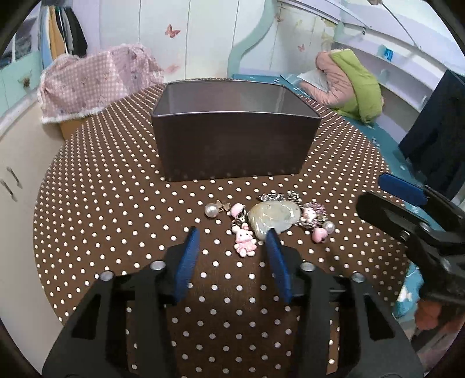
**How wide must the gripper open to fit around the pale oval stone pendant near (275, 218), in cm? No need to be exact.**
3 cm.

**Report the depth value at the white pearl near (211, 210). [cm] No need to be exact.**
14 cm.

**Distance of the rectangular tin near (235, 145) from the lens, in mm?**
145 mm.

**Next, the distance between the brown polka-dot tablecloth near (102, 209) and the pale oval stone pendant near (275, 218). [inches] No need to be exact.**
6 in.

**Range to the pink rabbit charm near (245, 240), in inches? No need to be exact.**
5 in.

